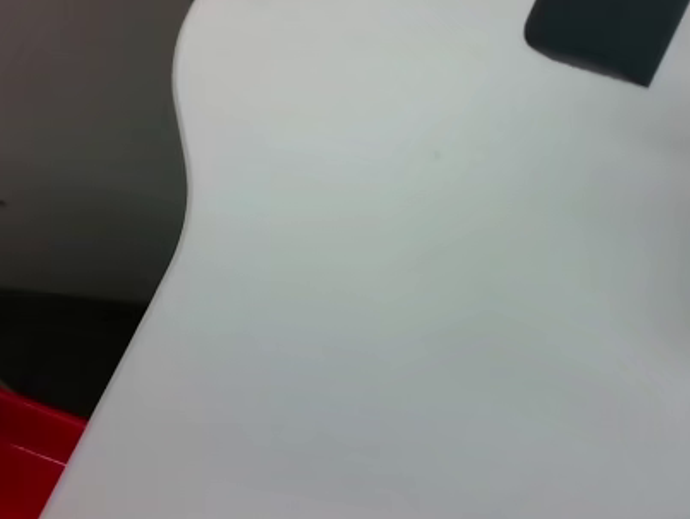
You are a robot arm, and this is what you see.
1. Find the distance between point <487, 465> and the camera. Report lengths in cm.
Point <487, 465> sits about 20 centimeters away.
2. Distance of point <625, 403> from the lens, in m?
The depth is 0.21 meters.
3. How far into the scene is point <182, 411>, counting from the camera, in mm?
207 millimeters, roughly.
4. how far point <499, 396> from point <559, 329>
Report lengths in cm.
Just about 2 centimeters.
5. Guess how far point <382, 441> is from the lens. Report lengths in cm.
About 21 centimeters.
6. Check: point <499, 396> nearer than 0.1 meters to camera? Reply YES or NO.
NO
